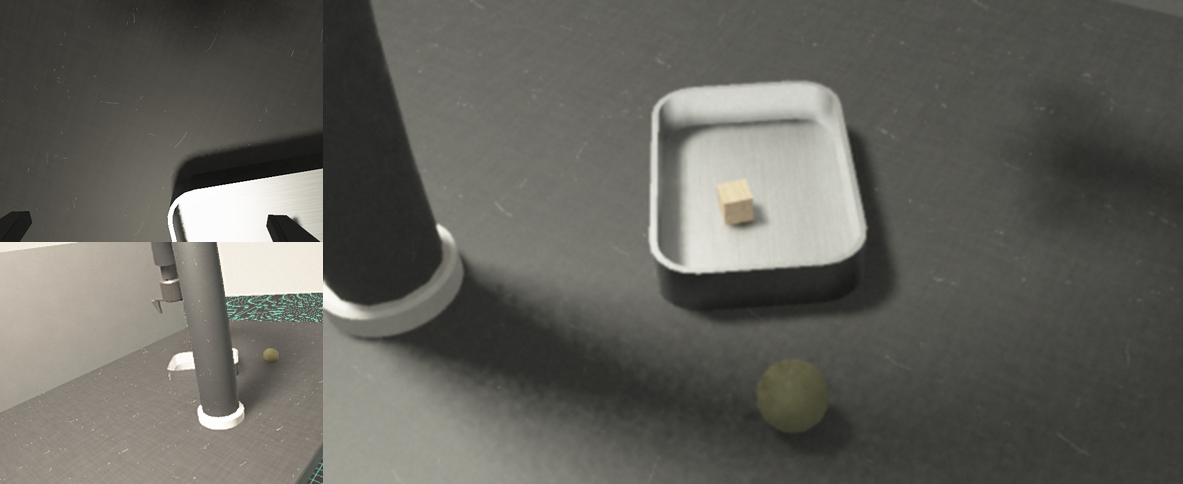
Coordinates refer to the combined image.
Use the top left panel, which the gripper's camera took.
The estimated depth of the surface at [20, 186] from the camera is 294 mm.
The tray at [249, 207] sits 261 mm from the camera.
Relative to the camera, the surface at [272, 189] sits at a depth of 255 mm.
